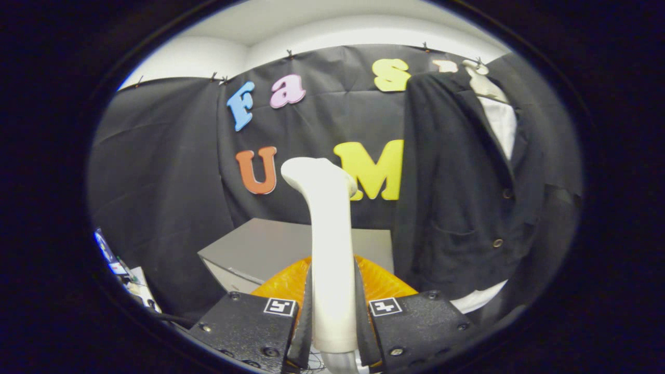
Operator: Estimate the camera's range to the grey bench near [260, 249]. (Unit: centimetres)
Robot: 40.1 cm.
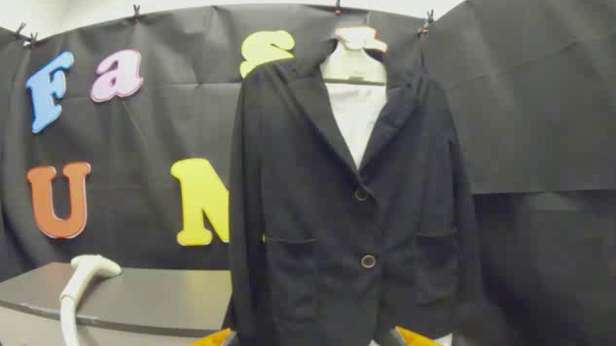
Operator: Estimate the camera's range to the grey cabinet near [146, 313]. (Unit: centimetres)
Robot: 38.5 cm.
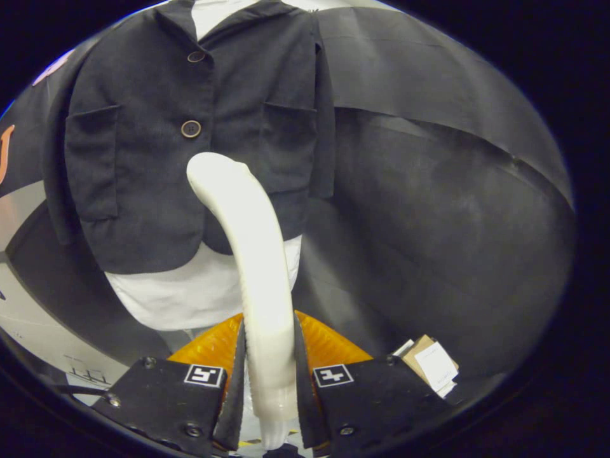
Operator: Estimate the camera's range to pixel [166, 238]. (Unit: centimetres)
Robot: 14.3 cm.
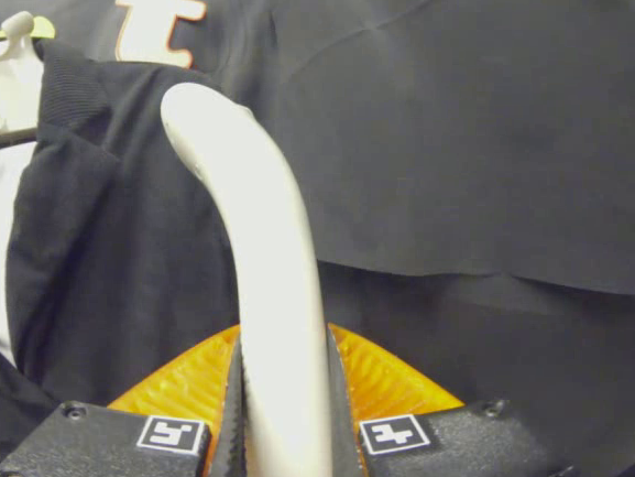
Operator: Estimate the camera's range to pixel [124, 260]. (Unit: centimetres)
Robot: 20.9 cm.
